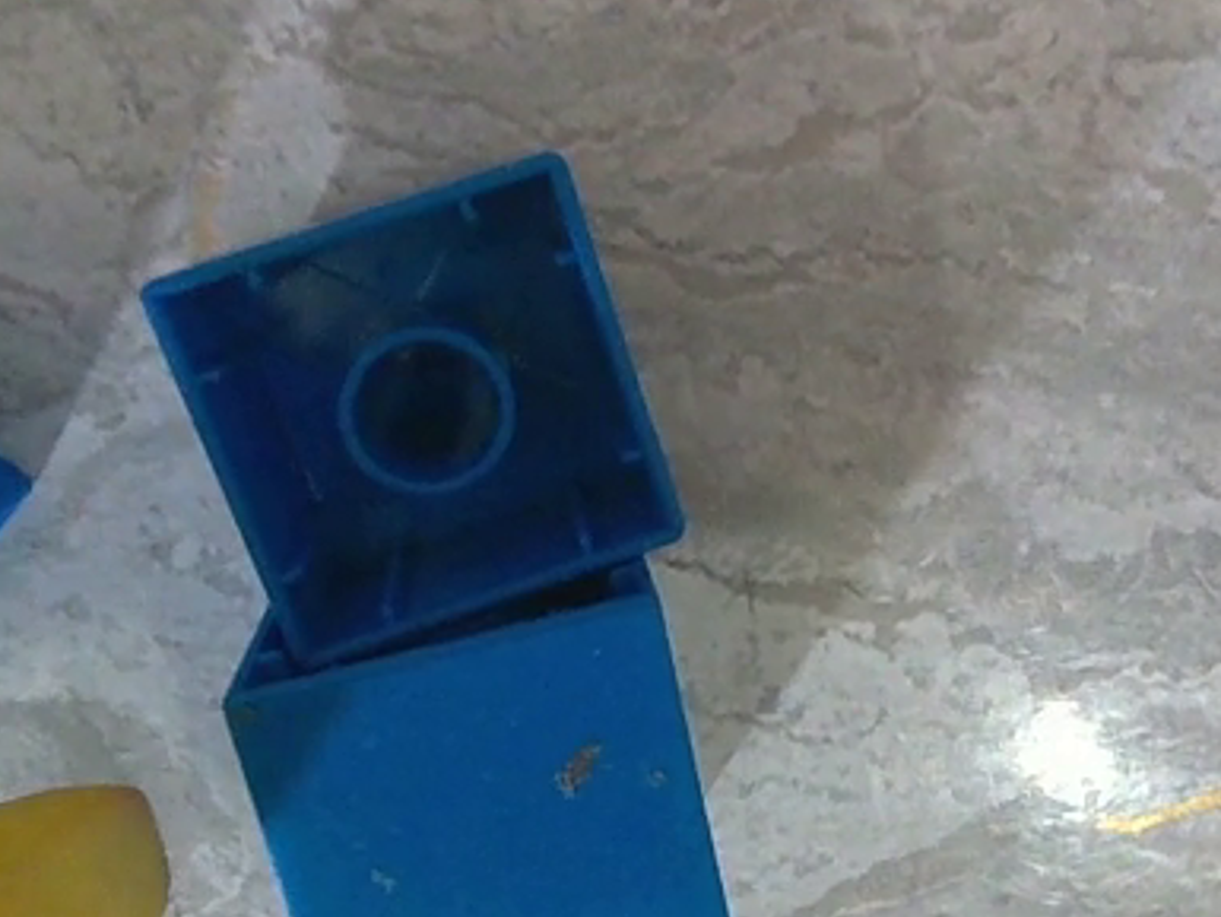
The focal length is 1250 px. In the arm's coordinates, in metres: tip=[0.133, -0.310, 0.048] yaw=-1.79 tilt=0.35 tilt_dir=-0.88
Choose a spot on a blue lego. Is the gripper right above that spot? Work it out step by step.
Blue lego: at (407, 385)
Where the gripper would land: (728, 842)
Offset right in the image ≈ -0.022 m
Offset up in the image ≈ 0.034 m
Image right, in the arm's axes = (cos(yaw), sin(yaw)) = (cos(-1.79), sin(-1.79)) = (-0.217, -0.976)
Image up, in the arm's axes = (-sin(yaw), cos(yaw)) = (0.976, -0.217)
Move = offset right · image right + offset up · image up = -0.022 · (-0.217, -0.976) + 0.034 · (0.976, -0.217) = (0.038, 0.014) m
Goal = tip + move = (0.133, -0.310) + (0.038, 0.014) = (0.171, -0.296) m
Distance to move = √(0.038² + 0.014²) = 0.040 m
Lined up (within 0.02 m)? 0.040 ≥ 0.02, so no
